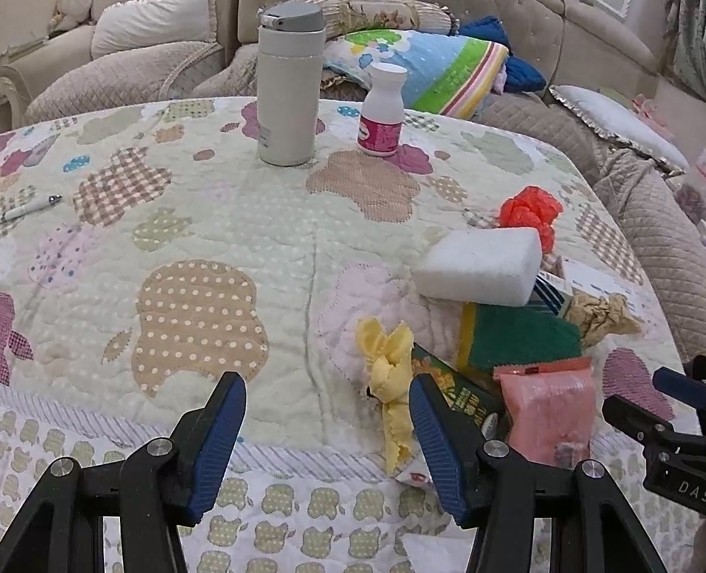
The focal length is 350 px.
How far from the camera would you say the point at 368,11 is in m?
0.807

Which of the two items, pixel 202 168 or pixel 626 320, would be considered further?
pixel 202 168

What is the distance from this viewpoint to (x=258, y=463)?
177mm

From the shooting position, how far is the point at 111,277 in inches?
9.35

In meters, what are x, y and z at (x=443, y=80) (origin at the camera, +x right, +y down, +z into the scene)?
(0.270, -0.591, 0.862)

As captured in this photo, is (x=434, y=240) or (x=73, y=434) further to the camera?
(x=434, y=240)

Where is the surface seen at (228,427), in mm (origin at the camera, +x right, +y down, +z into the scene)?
(-36, 42, 93)

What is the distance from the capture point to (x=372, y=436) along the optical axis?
19.7cm

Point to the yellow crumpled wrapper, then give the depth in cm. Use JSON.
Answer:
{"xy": [387, 375], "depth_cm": 19.2}

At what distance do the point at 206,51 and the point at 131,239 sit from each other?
1.338m

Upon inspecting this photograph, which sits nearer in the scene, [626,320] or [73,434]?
[73,434]

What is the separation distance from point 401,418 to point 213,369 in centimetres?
12.1

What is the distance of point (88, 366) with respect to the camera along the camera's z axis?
18.9 centimetres

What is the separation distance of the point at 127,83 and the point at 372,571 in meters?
1.301

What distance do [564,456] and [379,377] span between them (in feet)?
0.406

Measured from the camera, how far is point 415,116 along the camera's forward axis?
489 mm

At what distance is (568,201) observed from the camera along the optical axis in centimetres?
41.7

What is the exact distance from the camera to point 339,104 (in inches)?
19.05
